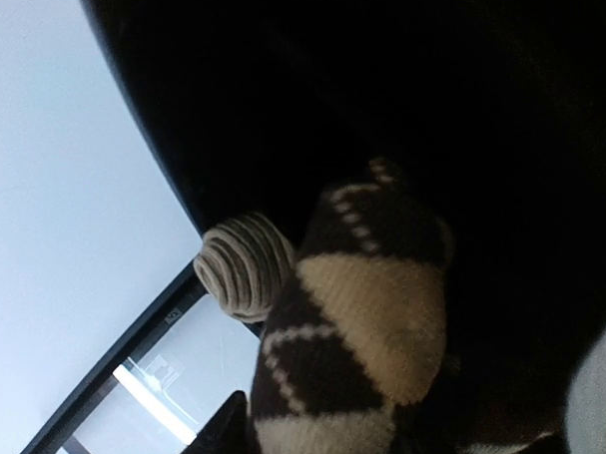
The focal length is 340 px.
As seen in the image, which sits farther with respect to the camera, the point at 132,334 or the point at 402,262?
the point at 132,334

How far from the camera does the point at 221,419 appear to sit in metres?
0.074

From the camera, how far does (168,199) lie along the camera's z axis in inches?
9.58

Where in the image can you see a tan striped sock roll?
[245, 267]

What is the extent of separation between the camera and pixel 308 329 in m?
0.066

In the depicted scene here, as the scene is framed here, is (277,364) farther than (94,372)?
No

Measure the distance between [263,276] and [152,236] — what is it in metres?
0.147

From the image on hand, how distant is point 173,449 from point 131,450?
3.3 centimetres

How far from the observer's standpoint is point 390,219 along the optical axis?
0.070 metres

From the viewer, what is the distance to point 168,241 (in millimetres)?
237

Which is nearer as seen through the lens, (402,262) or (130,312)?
(402,262)

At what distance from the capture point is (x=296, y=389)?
61mm

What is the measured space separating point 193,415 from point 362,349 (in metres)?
0.195

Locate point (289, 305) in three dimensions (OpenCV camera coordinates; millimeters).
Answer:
(-3, 17, 72)

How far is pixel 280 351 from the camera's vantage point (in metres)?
0.067

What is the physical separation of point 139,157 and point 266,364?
233mm

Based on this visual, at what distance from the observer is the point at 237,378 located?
0.210 metres

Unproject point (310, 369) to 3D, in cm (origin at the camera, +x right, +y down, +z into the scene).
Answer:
(0.1, 2.8, 6.2)
